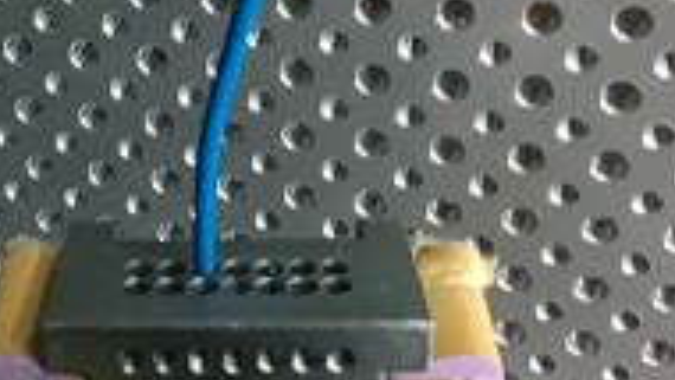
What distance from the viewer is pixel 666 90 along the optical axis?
266 millimetres

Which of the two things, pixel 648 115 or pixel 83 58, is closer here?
pixel 648 115

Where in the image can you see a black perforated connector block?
(236,324)

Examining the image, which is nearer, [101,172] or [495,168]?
[495,168]

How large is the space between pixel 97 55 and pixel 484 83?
10.6cm

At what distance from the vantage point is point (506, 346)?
1.056ft

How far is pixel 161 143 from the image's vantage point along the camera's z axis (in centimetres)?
30.2

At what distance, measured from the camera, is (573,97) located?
0.27 metres

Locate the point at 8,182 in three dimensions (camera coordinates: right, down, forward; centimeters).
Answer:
(-10.1, -0.2, 32.1)

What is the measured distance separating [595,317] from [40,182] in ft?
0.54

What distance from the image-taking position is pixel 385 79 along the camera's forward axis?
11.06 inches

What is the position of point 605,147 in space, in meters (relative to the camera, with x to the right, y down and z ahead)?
(0.067, -0.011, 0.278)

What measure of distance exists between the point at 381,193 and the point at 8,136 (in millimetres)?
114

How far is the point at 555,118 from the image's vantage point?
276mm

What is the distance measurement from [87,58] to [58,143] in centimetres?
3.1

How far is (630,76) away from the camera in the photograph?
0.872ft

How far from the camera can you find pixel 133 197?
0.32 metres

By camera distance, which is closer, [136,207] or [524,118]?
[524,118]
